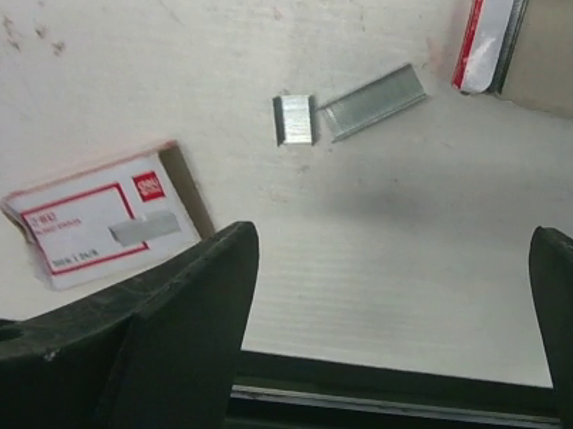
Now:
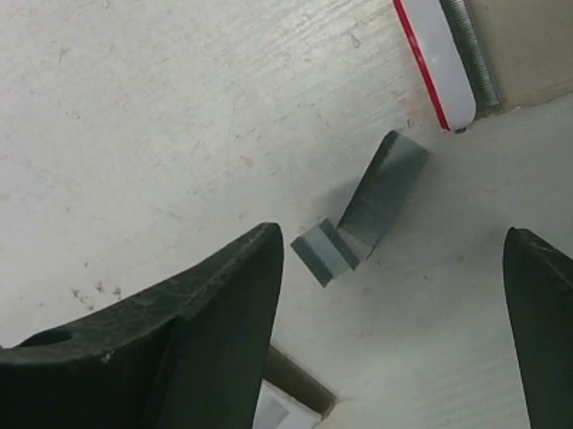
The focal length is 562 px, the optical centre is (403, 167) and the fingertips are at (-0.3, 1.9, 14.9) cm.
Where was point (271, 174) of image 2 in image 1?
[290, 36]
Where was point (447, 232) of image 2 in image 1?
[398, 157]
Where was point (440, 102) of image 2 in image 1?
[466, 66]
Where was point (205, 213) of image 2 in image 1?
[205, 31]
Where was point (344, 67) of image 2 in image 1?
out of view
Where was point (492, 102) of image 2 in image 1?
[494, 88]
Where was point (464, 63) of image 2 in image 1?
[500, 51]
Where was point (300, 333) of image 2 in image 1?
[223, 171]
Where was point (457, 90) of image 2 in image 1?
[486, 66]
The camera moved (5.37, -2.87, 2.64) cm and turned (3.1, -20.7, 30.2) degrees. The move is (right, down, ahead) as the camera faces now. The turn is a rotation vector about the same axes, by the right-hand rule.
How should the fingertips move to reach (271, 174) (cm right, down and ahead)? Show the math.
Same point in image 1: (290, 36)
Lens distortion: small
With the camera's turn undone = (290, 36) rotated by (-3.1, 20.7, -30.2) degrees = (445, 90)
Shift in x = 445 − 271 = 174 px
Pixels from centre = 445 − 403 = 42 px
Depth = (focal length × move right − pixels from centre × move ahead) / shift = (562 × 5.37 − 42 × 2.64) / 174 = (3017.94 − 110.88) / 174 = 2907.06 / 174 = 16.7 cm
Right of the camera = (x − centre x) × depth / focal length = (271 − 403) × 16.7 / 562 = -3.9 cm
Down from the camera = (y − centre y) × depth / focal length = (174 − 167) × 16.7 / 562 = 0.2 cm
From the fingertips = (right, down, depth) − fingertips = (-3.9, 0.2, 16.7) − (-0.3, 1.9, 14.9) = (-3.6, -1.7, 1.8) cm
Would closing now pinch that exact spot? no
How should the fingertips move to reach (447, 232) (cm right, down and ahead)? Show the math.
Same point in image 1: (398, 157)
Lens distortion: small
With the camera's turn undone = (398, 157) rotated by (-3.1, 20.7, -30.2) degrees = (603, 136)
Shift in x = 603 − 447 = 156 px
Pixels from centre = 603 − 403 = 200 px
Depth = (focal length × move right − pixels from centre × move ahead) / shift = (562 × 5.37 − 200 × 2.64) / 156 = (3017.94 − 528) / 156 = 2489.94 / 156 = 16.0 cm
Right of the camera = (x − centre x) × depth / focal length = (447 − 403) × 16.0 / 562 = 1.3 cm
Down from the camera = (y − centre y) × depth / focal length = (232 − 167) × 16.0 / 562 = 1.9 cm
From the fingertips = (right, down, depth) − fingertips = (1.3, 1.9, 16.0) − (-0.3, 1.9, 14.9) = (1.6, 0.0, 1.1) cm
Would closing now pinch that exact spot? maybe
